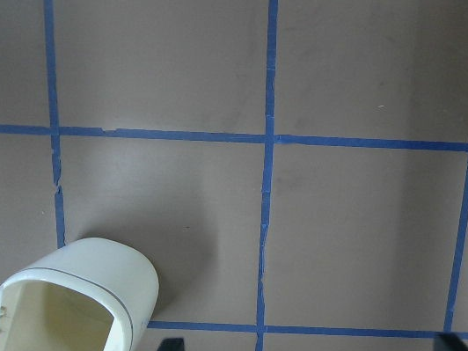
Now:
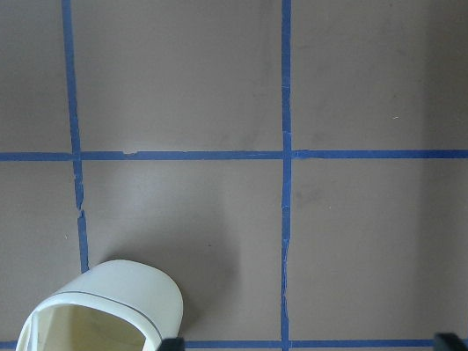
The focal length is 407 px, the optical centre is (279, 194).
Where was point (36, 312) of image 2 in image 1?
[3, 287]
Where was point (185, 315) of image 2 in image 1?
[160, 296]
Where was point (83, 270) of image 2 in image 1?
[59, 246]
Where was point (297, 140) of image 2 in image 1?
[280, 124]
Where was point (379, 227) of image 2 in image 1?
[359, 216]
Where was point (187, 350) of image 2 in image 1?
[163, 333]
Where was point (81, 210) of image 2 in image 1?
[58, 186]
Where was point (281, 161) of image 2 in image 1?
[262, 145]
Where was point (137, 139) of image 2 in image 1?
[117, 116]
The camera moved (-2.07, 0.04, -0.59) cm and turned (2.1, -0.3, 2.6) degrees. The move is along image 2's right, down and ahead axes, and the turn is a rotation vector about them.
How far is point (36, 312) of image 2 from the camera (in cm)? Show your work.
In image 1: (3, 287)
Lens distortion: small
Without the rotation = (3, 287) rotated by (-2.1, 0.3, -2.6) degrees = (8, 315)
Parallax in x = 8 - 36 = -28 px
Pixels from centre = 8 - 279 = -271 px
Depth = (focal length * move right - pixels from centre * move ahead) / parallax = (407 * (-2.07) - (-271) * (-0.59)) / (-28) = (-842.49 - 159.89) / (-28) = -1002.38 / (-28) = 35.8 cm
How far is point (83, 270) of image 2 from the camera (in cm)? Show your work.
In image 1: (59, 246)
Lens distortion: small
Without the rotation = (59, 246) rotated by (-2.1, 0.3, -2.6) degrees = (63, 271)
Parallax in x = 63 - 83 = -20 px
Pixels from centre = 63 - 279 = -216 px
Depth = (focal length * move right - pixels from centre * move ahead) / parallax = (407 * (-2.07) - (-216) * (-0.59)) / (-20) = (-842.49 - 127.44) / (-20) = -969.93 / (-20) = 48.5 cm
